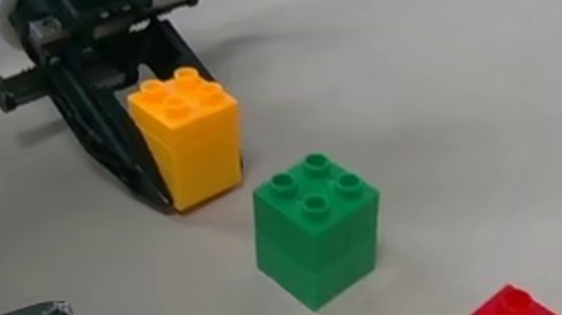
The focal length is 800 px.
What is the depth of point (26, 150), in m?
0.340
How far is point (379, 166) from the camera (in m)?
0.323
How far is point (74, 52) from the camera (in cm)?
31.1
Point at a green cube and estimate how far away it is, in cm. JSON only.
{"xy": [313, 208], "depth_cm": 25.0}
